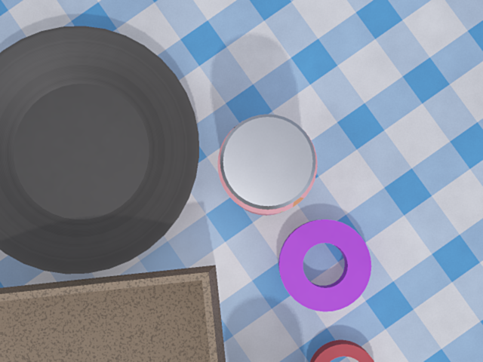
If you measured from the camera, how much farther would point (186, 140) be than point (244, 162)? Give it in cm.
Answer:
9.6
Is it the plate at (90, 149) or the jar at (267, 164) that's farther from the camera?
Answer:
plate
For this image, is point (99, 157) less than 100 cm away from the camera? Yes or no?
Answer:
yes
